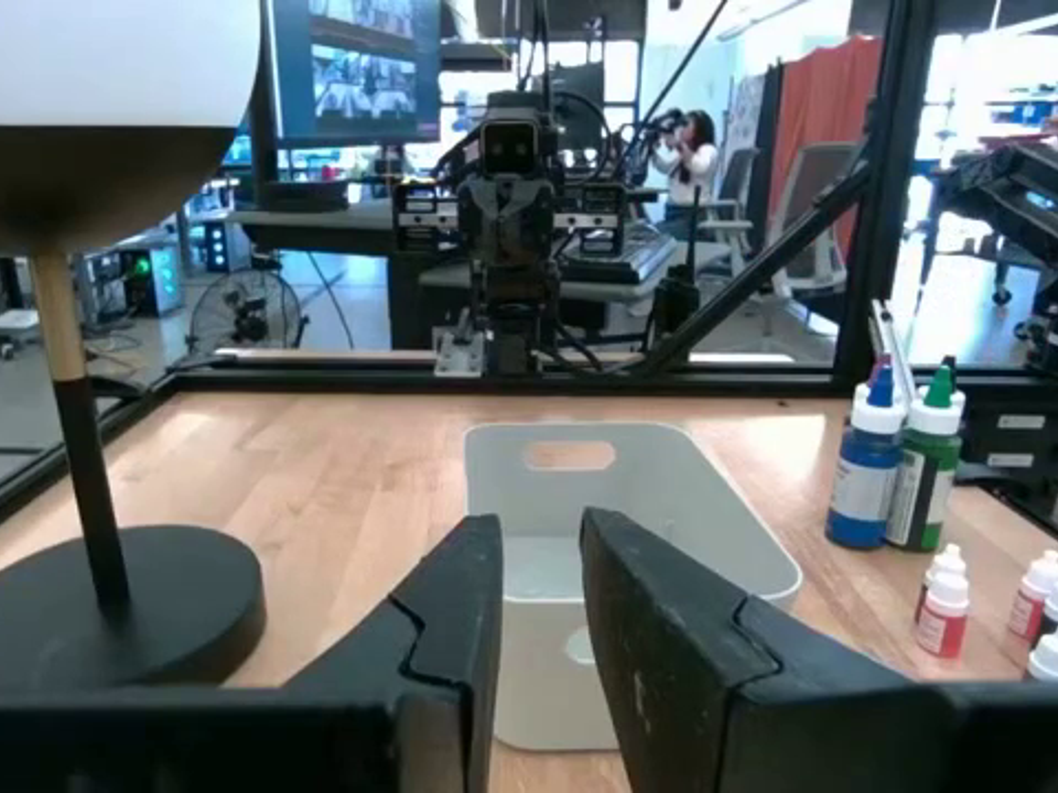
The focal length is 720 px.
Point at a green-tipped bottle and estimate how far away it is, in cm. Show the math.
Location: (935, 415)
Edges: (912, 550), (945, 366)
Size in pixels = sqrt((945 - 912)**2 + (550 - 366)**2) = 187 px
True size ~ 11.6 cm
Distance from the camera = focal length * true size / size in pixels = 720 * 11.6 / 187 = 44.7 cm
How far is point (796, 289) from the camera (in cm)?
299.7
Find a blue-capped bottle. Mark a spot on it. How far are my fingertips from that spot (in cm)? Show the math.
Where the fingertips would meet: pixel (534, 529), depth ~ 11.0 cm
Blue-capped bottle: pixel (867, 470), depth ~ 42.7 cm
Ahead = object depth - fingertip depth = 42.7 - 11.0 = 31.7 cm
Right of the fingertips ~ 23.0 cm
Down from the fingertips ~ 2.0 cm
Distance = sqrt(ahead**2 + right**2 + down**2) = sqrt(31.7**2 + 23.0**2 + 2.0**2) = 39.2 cm
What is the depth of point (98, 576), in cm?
35.3
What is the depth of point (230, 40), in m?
0.276
